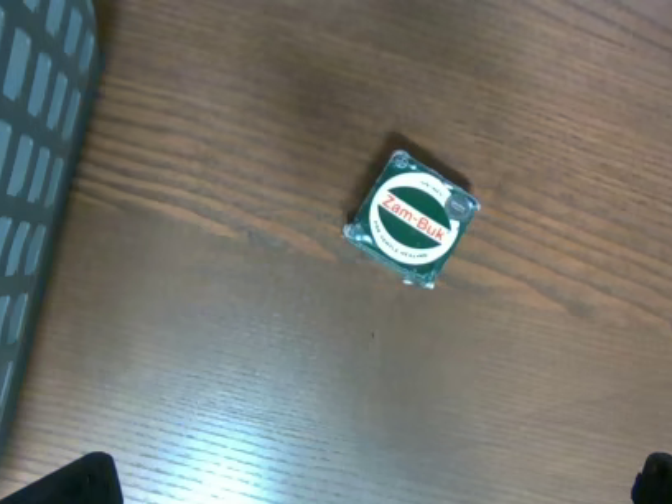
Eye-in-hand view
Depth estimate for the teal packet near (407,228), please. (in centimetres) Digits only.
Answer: 32.3
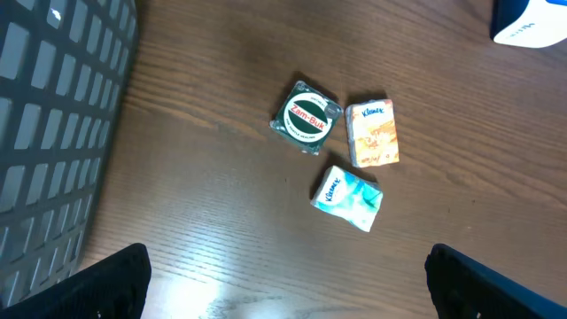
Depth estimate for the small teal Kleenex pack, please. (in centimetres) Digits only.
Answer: 32.2
